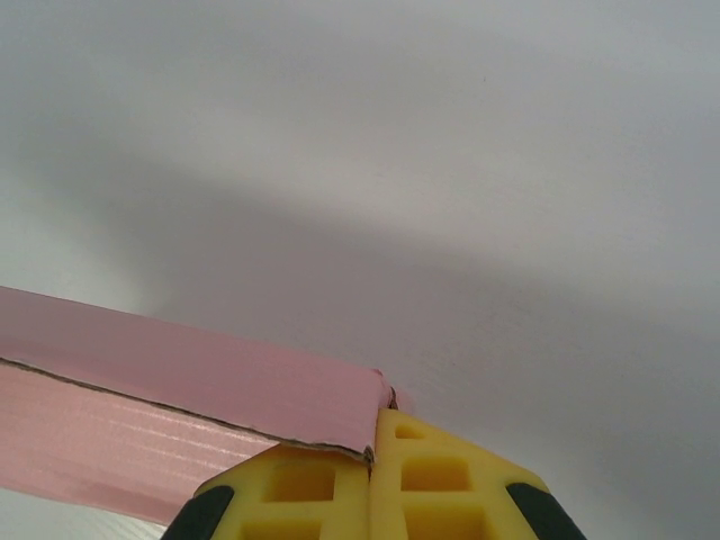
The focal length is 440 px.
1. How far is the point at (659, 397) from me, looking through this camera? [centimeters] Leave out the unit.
17.6
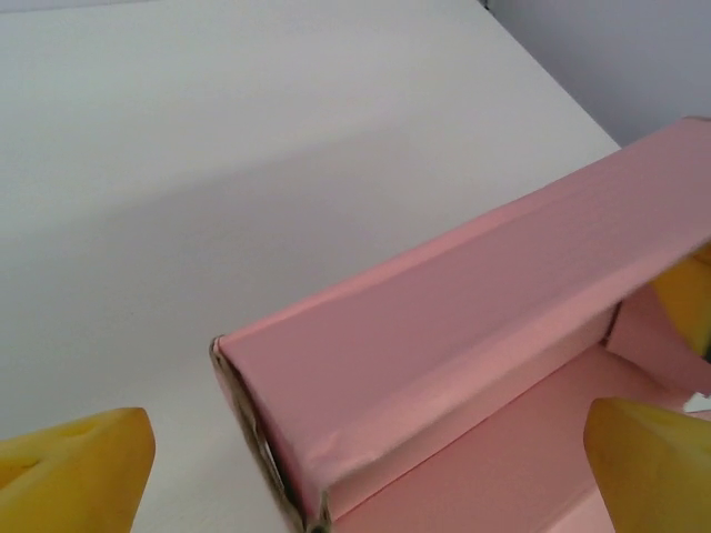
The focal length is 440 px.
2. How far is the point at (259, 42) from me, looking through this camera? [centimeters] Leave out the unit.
44.9
